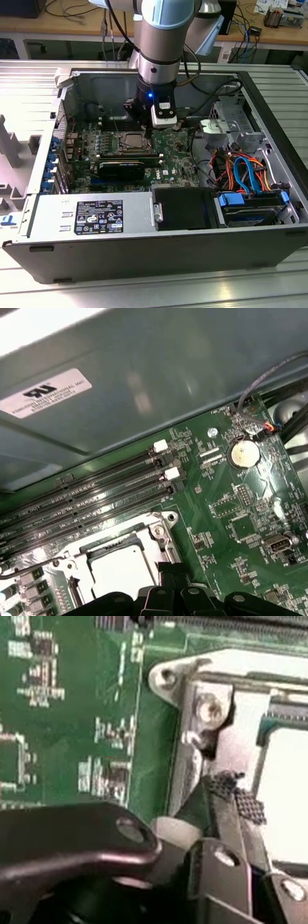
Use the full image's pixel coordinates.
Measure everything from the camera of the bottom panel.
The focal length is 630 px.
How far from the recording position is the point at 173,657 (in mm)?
165

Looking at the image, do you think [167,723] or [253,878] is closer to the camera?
[253,878]

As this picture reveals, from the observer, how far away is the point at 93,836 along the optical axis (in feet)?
0.347

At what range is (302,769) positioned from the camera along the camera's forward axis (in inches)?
6.75

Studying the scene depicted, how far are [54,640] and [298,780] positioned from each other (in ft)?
0.245

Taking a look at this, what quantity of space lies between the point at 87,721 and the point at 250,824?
0.179ft

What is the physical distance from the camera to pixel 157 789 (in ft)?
0.603

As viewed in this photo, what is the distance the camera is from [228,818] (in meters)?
0.145

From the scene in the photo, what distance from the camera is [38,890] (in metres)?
0.096

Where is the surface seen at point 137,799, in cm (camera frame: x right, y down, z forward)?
(-0.5, 0.9, 18.5)

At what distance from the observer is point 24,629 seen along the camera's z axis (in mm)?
162

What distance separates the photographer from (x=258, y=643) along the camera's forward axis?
0.162 metres

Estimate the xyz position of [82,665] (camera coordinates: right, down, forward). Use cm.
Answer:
(-1.8, -2.7, 16.7)
